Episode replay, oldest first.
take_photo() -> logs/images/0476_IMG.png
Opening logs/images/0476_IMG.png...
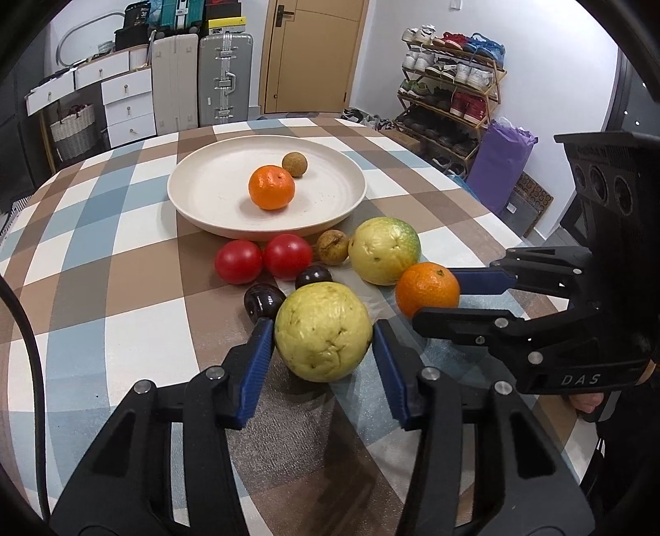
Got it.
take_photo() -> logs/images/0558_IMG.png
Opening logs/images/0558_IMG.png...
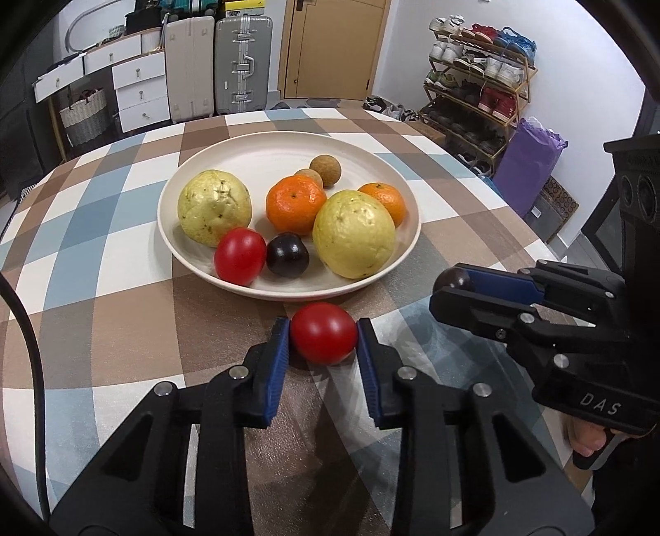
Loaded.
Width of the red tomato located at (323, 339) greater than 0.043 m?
Nope.
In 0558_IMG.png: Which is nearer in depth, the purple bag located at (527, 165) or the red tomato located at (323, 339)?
red tomato
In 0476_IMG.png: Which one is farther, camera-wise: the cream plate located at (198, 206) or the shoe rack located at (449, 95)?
shoe rack
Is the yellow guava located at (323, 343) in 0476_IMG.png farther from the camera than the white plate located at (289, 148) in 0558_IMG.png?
Nope.
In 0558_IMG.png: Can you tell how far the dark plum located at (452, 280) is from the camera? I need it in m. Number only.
0.118
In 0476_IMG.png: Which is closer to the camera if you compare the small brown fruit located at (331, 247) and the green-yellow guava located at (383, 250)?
green-yellow guava
